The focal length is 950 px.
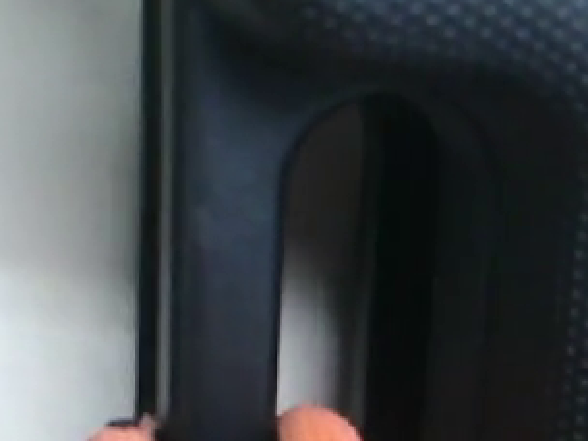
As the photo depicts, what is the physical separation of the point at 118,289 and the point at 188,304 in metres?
0.074

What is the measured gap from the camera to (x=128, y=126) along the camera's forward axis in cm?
17.6

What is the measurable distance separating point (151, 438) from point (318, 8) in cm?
5.1

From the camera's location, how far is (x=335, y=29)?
0.096 metres

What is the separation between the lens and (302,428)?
11.2 centimetres

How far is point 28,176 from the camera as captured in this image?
17.3 cm

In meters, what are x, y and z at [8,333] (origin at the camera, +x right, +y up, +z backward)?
(-0.054, -0.022, -0.178)

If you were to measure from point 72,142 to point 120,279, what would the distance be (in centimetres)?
2.8

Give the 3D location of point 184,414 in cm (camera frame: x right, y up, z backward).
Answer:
(-1.3, -2.3, -11.0)

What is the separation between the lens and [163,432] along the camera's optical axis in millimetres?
111

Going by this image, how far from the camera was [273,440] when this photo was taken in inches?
4.35

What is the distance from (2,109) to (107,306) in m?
0.042

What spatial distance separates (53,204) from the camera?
0.574 feet

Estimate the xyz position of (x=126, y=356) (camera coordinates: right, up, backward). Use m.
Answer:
(-0.032, -0.027, -0.183)

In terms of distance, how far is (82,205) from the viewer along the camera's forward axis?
6.94 inches

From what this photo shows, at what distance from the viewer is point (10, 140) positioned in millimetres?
172
